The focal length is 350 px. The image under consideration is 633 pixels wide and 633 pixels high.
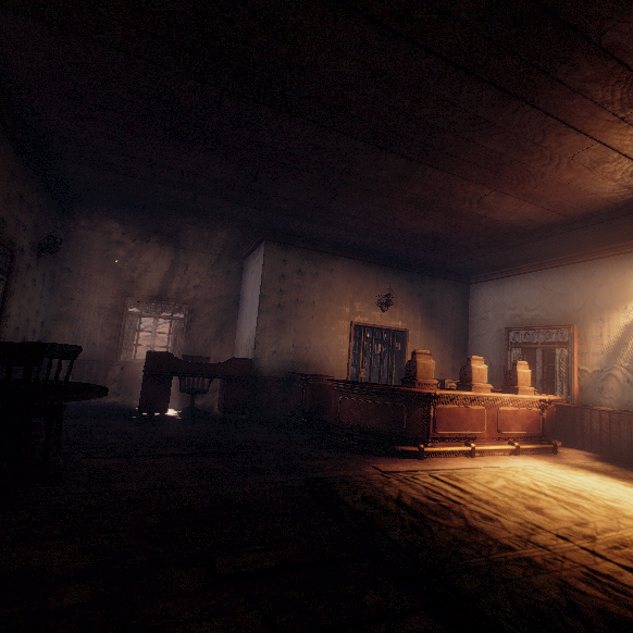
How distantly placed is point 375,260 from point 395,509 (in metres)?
6.25

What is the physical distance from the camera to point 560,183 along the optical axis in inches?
190

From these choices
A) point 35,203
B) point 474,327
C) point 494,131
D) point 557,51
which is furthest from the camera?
point 474,327

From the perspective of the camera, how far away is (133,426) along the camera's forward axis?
5.44 meters

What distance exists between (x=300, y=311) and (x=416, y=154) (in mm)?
4118

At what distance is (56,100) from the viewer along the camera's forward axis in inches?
152

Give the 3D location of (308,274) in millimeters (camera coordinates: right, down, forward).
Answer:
(-189, -941, 7827)

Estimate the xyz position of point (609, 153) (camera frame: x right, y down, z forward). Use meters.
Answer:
(3.41, -1.89, 4.14)

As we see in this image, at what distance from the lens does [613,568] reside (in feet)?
8.11

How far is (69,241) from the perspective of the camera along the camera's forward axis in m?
7.35

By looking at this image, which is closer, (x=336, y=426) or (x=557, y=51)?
(x=557, y=51)

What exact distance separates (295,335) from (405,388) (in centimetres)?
308

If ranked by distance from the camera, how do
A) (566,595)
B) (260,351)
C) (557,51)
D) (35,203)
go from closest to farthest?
1. (566,595)
2. (557,51)
3. (35,203)
4. (260,351)

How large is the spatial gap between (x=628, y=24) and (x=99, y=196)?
734 centimetres

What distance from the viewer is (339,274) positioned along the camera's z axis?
8.17 m

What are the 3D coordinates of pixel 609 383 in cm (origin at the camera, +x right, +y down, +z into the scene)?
(546, 125, 664)

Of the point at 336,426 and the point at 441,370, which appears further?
the point at 441,370

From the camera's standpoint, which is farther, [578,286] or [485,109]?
[578,286]

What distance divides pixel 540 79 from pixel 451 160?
4.39 feet

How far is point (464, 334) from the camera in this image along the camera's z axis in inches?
380

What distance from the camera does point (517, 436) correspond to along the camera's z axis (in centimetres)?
606

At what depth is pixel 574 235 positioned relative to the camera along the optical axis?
21.3 feet

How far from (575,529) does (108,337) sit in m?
8.52
